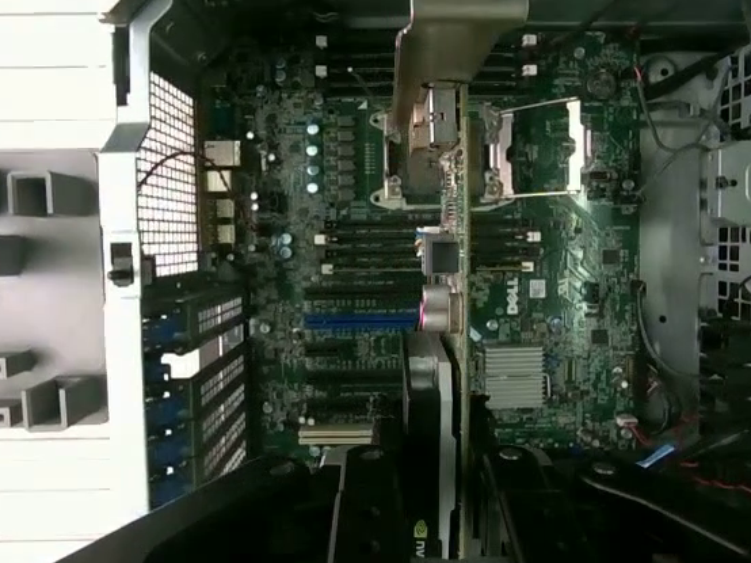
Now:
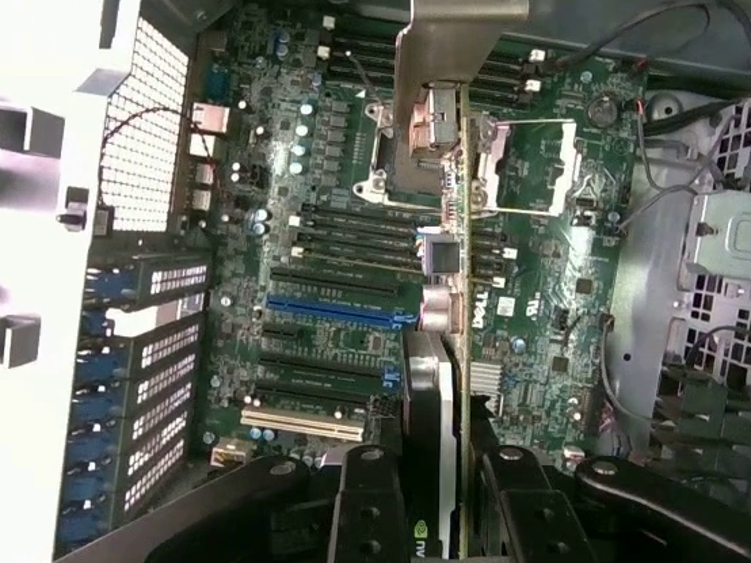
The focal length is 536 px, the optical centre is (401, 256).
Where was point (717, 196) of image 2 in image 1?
[731, 148]
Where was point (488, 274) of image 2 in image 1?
[515, 260]
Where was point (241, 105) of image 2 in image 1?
[249, 135]
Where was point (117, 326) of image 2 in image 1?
[173, 369]
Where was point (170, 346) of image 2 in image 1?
[222, 381]
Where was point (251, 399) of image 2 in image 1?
[305, 419]
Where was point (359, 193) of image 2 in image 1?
[377, 202]
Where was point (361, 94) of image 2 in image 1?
[363, 105]
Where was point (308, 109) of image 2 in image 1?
[314, 128]
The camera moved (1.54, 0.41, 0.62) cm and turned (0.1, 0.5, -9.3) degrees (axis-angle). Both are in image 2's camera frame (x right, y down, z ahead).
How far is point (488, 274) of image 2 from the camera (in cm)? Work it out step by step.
Same point in image 1: (515, 260)
Lens distortion: small
With the camera's turn undone = (515, 260) rotated by (-0.1, -0.5, 9.3) degrees = (508, 279)
Shift in x = 508 - 488 = 20 px
Pixels from centre = 508 - 401 = 107 px
Depth = (focal length * move right - pixels from centre * move ahead) / shift = (536 * 1.54 - 107 * 0.62) / 20 = (825.44 - 66.34) / 20 = 759.1 / 20 = 38.0 cm
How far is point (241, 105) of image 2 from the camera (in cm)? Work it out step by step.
Same point in image 1: (249, 135)
Lens distortion: small
With the camera's turn undone = (249, 135) rotated by (-0.1, -0.5, 9.3) degrees = (266, 112)
Shift in x = 266 - 241 = 25 px
Pixels from centre = 266 - 401 = -135 px
Depth = (focal length * move right - pixels from centre * move ahead) / shift = (536 * 1.54 - (-135) * 0.62) / 25 = (825.44 - (-83.7)) / 25 = 909.14 / 25 = 36.4 cm
